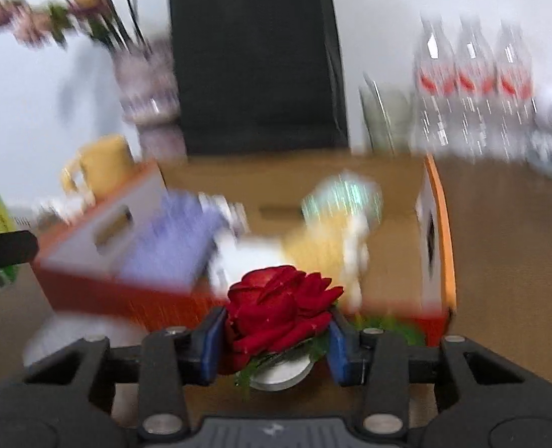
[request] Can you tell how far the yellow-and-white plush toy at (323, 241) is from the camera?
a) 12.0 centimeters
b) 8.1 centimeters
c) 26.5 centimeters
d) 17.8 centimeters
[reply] c
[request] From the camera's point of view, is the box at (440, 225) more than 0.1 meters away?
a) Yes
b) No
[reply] a
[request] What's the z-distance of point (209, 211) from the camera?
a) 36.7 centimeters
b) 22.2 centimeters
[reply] a
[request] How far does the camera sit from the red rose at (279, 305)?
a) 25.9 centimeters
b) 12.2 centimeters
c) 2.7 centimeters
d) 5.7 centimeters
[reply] b
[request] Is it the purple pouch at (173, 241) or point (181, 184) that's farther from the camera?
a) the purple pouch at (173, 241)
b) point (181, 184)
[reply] b
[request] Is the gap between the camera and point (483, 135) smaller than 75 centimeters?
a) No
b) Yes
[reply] b
